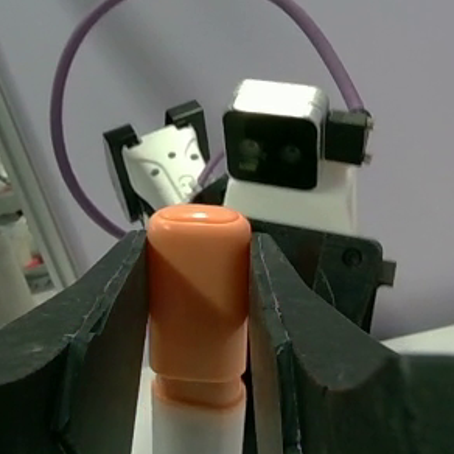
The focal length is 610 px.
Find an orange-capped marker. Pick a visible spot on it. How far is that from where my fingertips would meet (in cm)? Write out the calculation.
Where the fingertips would meet: at (198, 248), depth ≈ 14.9 cm
Orange-capped marker: at (196, 243), depth ≈ 13.2 cm
Forward = object depth − fingertip depth = 13.2 − 14.9 = -1.7 cm
Right of the fingertips ≈ 0.0 cm
Down from the fingertips ≈ -0.3 cm
Total distance = √(forward² + right² + down²) = √((-1.7)² + 0.0² + (-0.3)²) = 1.7 cm
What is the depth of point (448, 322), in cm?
81.4
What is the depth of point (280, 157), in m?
0.260
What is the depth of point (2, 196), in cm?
107.2
